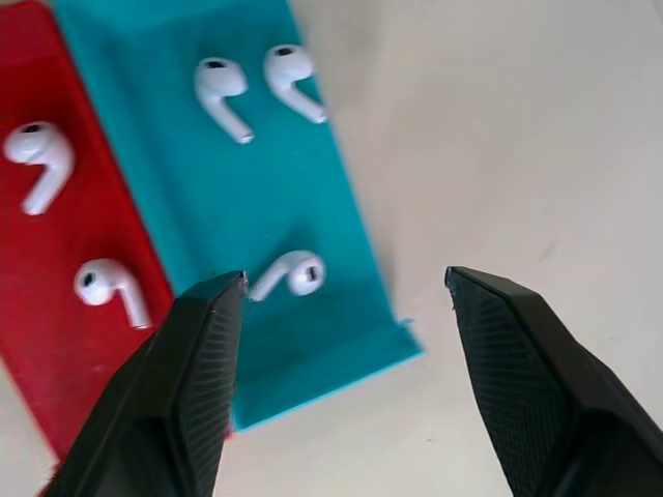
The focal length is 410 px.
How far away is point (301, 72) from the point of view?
18.0 centimetres

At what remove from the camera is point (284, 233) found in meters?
0.20

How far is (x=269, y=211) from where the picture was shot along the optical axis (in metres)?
0.20

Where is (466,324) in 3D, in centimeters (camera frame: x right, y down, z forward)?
(3.2, 1.7, 9.3)

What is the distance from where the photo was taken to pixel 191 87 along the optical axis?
183 mm

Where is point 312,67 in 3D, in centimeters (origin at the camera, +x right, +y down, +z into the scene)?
(-0.6, -8.1, 18.3)

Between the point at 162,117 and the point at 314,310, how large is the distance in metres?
0.11

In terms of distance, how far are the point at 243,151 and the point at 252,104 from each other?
0.87 inches

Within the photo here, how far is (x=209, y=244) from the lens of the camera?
0.19 m

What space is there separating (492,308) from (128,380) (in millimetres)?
65

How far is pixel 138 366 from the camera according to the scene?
2.55 inches

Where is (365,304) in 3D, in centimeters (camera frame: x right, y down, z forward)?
(2.0, 2.8, 20.4)

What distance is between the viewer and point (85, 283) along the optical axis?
179mm

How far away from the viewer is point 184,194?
0.611 ft

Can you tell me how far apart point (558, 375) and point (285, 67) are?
6.38 inches

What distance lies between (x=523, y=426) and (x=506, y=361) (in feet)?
0.04

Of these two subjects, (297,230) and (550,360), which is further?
(297,230)

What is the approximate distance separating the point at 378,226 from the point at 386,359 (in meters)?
0.06

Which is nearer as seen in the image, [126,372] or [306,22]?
[126,372]

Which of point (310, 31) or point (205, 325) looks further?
point (310, 31)

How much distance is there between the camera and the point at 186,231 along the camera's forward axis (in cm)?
18.8
